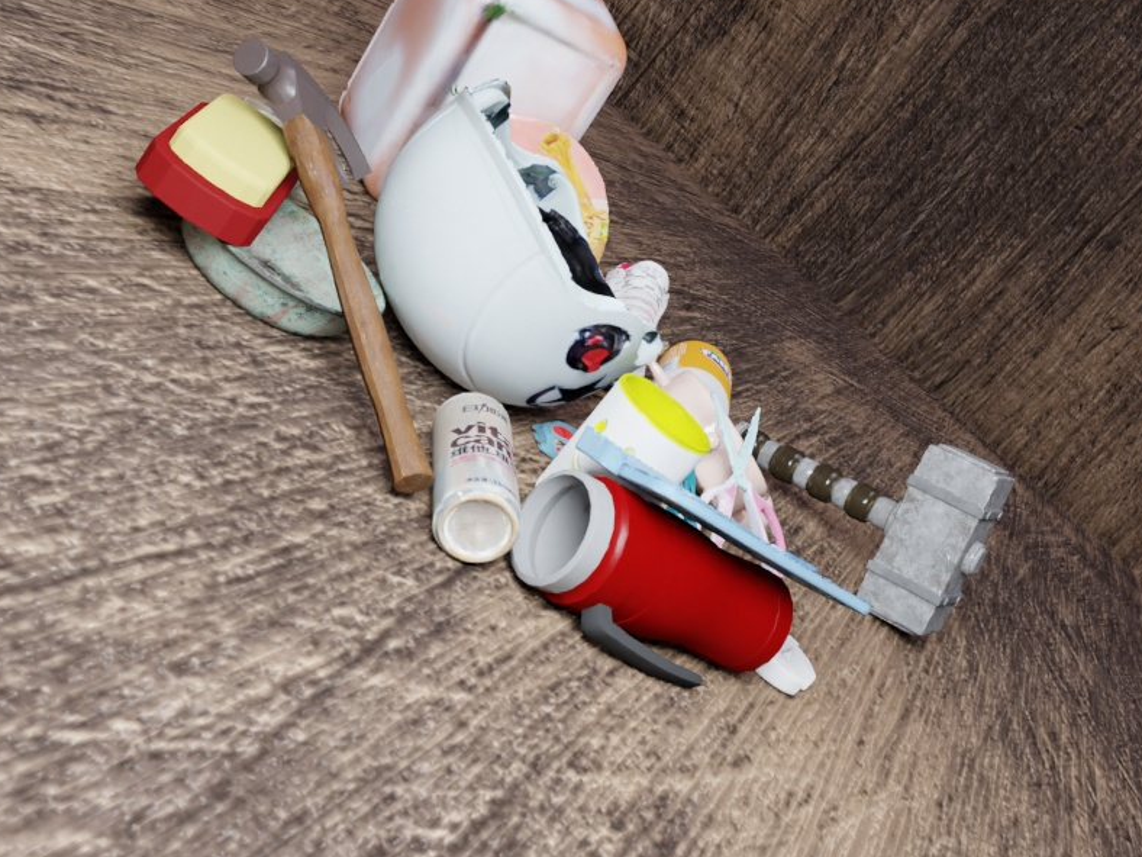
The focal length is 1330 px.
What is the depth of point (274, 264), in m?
0.889
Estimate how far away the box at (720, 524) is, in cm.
88.3
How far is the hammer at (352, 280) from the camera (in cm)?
85.3
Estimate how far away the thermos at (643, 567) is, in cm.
86.7
